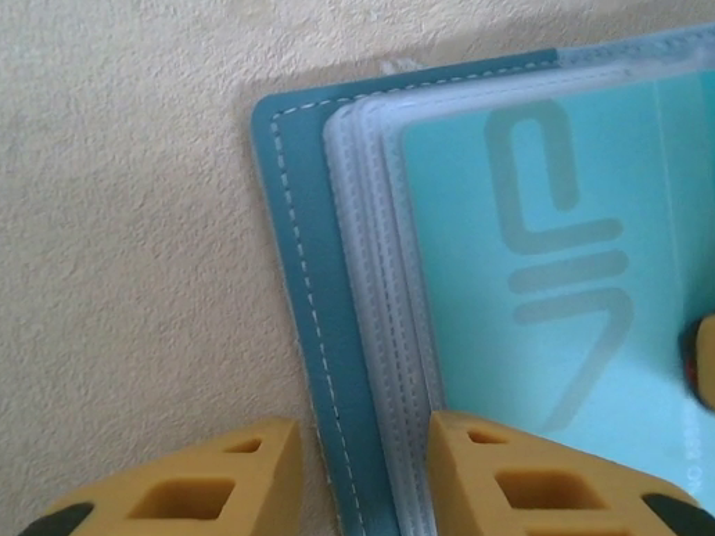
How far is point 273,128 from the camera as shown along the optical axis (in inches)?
3.50

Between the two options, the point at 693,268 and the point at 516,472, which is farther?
the point at 693,268

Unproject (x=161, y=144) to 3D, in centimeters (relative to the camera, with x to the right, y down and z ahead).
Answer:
(-3.2, -2.0, 8.6)

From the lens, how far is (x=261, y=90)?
0.298ft

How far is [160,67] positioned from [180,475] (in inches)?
2.44

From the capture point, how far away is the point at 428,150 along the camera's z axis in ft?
0.286

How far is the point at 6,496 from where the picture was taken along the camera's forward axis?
3.27 inches

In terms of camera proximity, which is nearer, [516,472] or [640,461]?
[516,472]

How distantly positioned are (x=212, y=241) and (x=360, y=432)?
1.65 inches

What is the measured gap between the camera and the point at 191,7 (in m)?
0.086

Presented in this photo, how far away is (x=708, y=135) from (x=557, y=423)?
0.192 feet

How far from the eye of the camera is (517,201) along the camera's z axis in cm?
9.0

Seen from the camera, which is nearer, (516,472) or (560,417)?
(516,472)

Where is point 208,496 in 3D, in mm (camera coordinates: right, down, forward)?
(-20, 30, 73)

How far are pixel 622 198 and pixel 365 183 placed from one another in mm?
45

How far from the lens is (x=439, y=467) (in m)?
0.083

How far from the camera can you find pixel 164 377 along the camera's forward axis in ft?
0.293

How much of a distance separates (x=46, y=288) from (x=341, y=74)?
0.198ft

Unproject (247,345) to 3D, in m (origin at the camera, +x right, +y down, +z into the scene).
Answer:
(-0.019, 0.013, 0.093)

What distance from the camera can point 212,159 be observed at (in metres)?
0.089

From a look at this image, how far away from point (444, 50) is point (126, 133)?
6.0 cm
